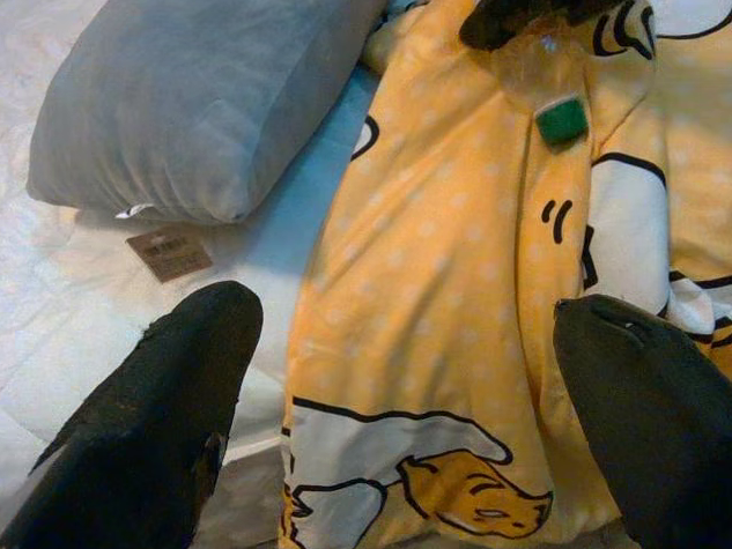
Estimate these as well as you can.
extra camera distance the brown tag at [168, 253] compared to point [645, 156] = 0.078m
dist point [547, 124] to the green cap at [562, 118] = 0.009m
the green cap at [562, 118] camera depth = 0.285m
